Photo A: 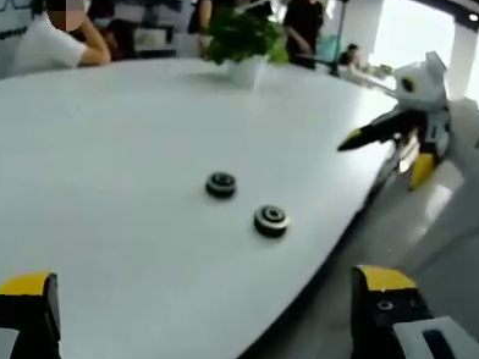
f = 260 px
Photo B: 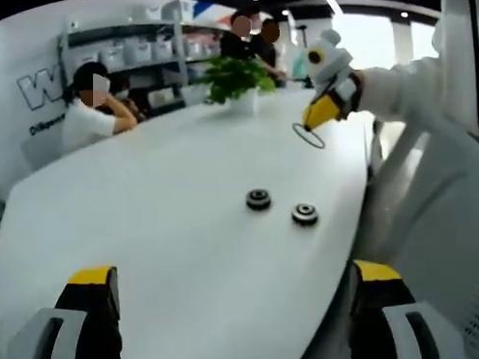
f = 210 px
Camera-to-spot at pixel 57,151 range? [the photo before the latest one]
35.4 centimeters

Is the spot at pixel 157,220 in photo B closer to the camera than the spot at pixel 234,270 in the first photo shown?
No

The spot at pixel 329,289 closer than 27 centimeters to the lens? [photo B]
Yes

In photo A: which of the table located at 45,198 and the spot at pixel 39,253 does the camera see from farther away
The table located at 45,198

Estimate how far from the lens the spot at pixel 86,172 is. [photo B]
55.4 centimeters

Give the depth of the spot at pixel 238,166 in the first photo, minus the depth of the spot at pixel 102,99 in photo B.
-42.5 centimeters

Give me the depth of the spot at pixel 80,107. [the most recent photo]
79.0 centimeters

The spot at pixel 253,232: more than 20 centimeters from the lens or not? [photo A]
Yes

